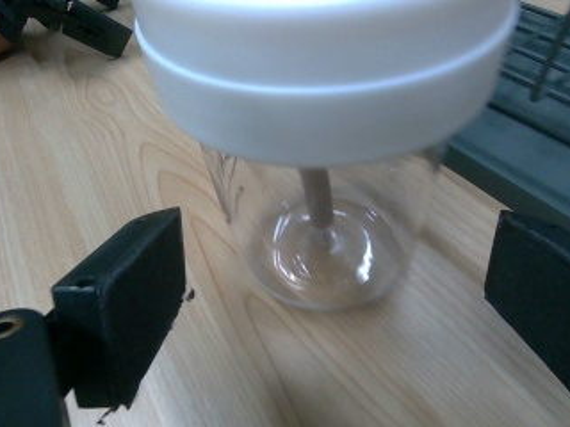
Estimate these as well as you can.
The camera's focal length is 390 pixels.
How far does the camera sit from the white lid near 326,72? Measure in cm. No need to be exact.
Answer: Approximately 7 centimetres.
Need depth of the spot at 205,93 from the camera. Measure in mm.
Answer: Approximately 83 millimetres.
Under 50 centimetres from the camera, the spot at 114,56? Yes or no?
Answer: Yes.
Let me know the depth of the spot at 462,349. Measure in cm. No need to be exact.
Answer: Approximately 13 centimetres.
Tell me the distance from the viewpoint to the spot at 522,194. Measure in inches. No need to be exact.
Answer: Approximately 6 inches.
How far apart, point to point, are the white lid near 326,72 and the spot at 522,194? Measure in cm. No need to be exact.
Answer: Approximately 13 centimetres.
